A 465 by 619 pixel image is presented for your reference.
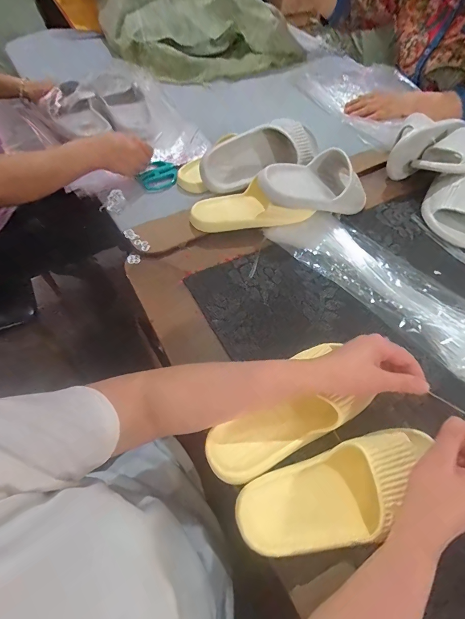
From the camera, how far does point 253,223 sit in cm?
59.7

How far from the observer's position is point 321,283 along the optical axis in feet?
1.835

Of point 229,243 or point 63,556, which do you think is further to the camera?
point 229,243

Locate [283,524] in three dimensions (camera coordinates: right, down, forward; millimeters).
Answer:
(54, 231, 353)

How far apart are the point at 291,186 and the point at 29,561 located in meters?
0.546

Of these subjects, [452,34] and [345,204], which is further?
[452,34]

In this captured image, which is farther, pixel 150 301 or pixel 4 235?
pixel 4 235

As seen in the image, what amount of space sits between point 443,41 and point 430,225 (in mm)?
649

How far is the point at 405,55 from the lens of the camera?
3.195ft

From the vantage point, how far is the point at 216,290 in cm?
53.8

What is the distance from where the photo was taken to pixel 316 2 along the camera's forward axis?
3.074ft

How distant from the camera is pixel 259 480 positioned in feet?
1.232

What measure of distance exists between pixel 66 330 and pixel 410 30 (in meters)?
1.496

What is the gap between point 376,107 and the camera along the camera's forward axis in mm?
859

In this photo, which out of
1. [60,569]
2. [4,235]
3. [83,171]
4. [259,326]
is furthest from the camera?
[4,235]

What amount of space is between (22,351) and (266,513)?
0.769 m

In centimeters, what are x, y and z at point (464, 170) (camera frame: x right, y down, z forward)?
(45.5, -27.3, 64.4)

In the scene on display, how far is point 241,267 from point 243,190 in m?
0.169

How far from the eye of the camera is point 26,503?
24.5 centimetres

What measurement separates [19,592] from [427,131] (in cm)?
83.8

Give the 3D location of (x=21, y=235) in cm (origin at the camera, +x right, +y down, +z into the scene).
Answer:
(-49.3, -17.4, 76.9)

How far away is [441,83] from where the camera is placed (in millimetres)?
932

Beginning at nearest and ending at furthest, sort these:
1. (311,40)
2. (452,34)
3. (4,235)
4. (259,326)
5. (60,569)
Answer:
(60,569) → (259,326) → (4,235) → (452,34) → (311,40)
